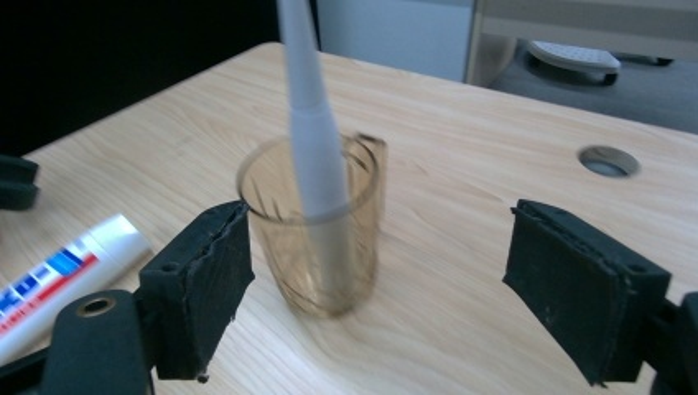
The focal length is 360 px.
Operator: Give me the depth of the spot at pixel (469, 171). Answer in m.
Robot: 0.34
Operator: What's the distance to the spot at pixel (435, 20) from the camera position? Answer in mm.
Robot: 1331
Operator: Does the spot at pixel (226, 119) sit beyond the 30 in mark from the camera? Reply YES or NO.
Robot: NO
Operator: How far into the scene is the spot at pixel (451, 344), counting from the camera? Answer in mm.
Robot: 221
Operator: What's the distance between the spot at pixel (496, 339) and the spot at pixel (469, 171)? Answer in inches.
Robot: 6
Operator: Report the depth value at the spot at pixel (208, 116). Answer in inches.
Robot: 18
